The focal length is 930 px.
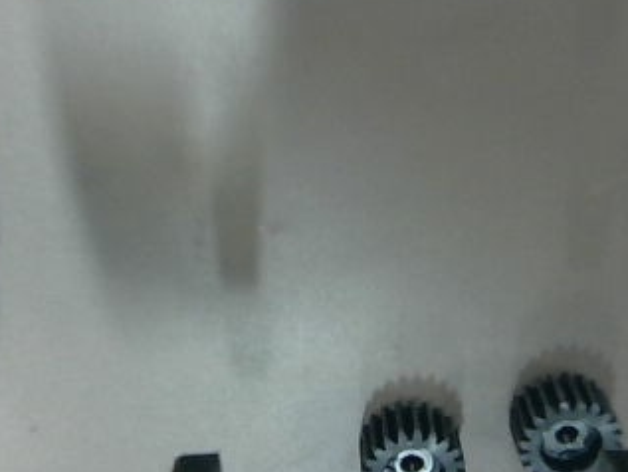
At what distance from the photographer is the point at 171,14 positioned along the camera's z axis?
0.529ft

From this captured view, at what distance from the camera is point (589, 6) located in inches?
6.29

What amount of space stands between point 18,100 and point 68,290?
4.0 centimetres

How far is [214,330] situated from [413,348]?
0.04 meters

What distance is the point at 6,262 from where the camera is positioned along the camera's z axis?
0.18 meters

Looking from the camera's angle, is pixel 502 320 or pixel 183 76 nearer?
pixel 183 76

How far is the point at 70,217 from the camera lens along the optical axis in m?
0.18

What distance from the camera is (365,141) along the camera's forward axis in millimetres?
172

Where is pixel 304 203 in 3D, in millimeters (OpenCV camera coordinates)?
(-2, -6, 178)

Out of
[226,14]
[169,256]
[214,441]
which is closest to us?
[226,14]

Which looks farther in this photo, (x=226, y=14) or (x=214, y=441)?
(x=214, y=441)

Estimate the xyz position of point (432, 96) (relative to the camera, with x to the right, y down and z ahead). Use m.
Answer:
(0.022, -0.026, 0.168)

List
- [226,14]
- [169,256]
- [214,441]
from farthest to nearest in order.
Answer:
1. [214,441]
2. [169,256]
3. [226,14]

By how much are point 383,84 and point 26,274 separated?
8.0cm

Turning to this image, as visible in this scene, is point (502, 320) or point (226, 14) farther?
point (502, 320)

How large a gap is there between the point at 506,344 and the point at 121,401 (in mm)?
82

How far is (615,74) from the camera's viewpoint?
6.53 inches

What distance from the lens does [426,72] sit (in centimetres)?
16.6

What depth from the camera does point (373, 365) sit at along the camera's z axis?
0.642 ft

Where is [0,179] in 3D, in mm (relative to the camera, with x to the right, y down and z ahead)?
(-59, -11, 176)

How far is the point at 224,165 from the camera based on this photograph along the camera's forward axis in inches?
6.88

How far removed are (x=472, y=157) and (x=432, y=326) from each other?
38 millimetres

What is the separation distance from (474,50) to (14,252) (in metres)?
0.10
